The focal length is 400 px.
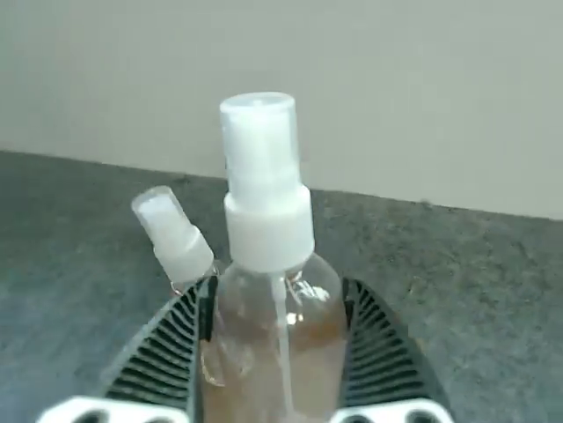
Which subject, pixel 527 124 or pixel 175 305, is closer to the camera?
pixel 175 305

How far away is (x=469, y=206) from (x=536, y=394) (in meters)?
0.157

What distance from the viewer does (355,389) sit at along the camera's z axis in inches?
3.11

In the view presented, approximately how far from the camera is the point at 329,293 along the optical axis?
10.8 centimetres

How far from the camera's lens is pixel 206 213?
365mm

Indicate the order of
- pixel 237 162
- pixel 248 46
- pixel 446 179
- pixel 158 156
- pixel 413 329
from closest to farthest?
pixel 237 162, pixel 413 329, pixel 248 46, pixel 446 179, pixel 158 156

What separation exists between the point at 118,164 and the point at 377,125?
0.280 meters

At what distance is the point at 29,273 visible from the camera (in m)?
0.325

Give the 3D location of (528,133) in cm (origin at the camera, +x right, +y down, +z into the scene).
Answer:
(17.2, -5.7, 29.0)

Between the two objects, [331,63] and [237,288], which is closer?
[237,288]

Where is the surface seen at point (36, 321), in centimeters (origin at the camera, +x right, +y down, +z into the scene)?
(-18.9, 8.1, 29.4)

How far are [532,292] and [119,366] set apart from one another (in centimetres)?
29.8

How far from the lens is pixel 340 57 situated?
28.8 centimetres

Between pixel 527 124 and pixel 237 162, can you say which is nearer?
pixel 237 162

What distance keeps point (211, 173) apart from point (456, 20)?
0.252m

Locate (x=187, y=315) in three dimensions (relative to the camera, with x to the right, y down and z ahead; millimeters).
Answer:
(-26, 26, 99)

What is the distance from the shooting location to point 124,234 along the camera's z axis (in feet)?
1.153

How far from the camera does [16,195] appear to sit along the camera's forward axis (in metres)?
0.397

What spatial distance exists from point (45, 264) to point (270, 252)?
30.8 cm

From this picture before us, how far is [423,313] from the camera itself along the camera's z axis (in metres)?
0.282

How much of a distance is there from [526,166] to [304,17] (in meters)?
0.202

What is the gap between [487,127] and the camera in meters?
0.295

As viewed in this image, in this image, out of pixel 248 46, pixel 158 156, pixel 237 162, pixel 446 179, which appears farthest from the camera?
pixel 158 156
